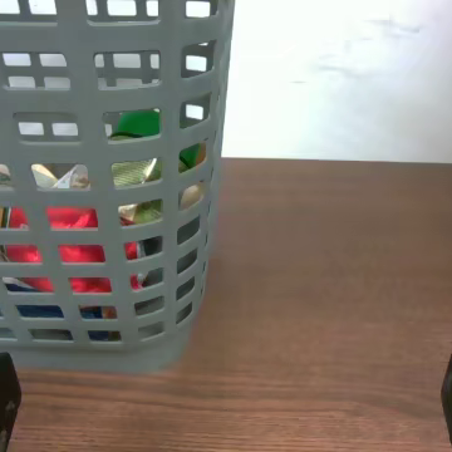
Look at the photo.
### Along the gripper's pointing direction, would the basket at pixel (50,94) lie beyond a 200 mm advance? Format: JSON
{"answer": false}

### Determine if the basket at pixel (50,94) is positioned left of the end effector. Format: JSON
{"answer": true}

